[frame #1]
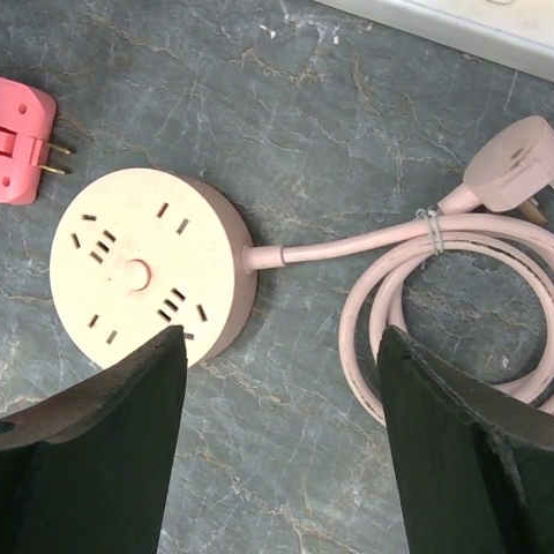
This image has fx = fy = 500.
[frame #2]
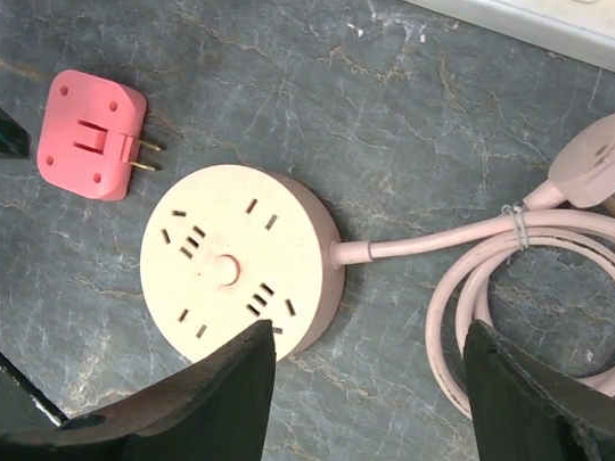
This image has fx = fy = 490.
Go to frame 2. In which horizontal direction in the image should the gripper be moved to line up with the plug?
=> left
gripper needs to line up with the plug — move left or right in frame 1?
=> left
